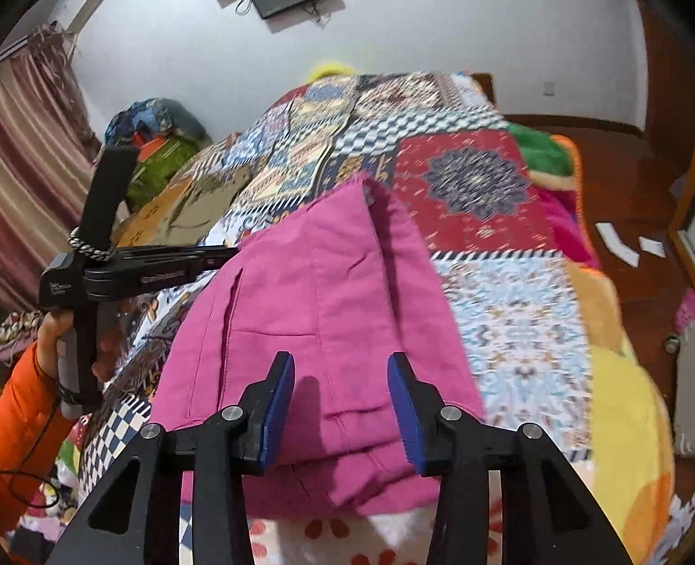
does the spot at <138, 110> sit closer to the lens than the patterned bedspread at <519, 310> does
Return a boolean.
False
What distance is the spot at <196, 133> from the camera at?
Looks like 57.0 inches.
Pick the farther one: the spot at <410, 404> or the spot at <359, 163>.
Farther: the spot at <359, 163>
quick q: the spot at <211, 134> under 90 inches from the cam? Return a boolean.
True
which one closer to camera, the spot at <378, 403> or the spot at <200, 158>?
The spot at <378, 403>, by the look of it.
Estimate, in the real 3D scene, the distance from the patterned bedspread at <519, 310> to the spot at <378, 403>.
roughly 4.8 inches
